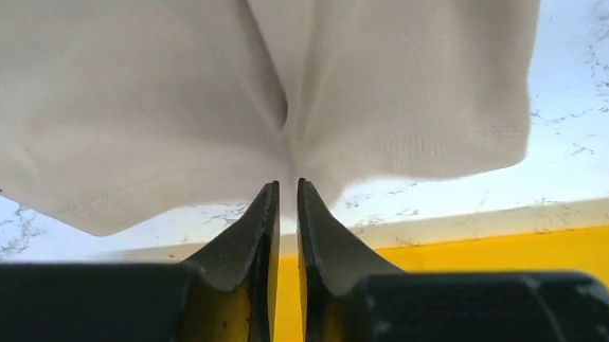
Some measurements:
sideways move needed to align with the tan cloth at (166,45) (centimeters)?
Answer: 5 cm to the left
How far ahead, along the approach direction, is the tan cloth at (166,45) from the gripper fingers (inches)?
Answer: 2 in
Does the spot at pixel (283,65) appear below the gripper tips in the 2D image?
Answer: no
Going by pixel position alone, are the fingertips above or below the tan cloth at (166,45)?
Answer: below
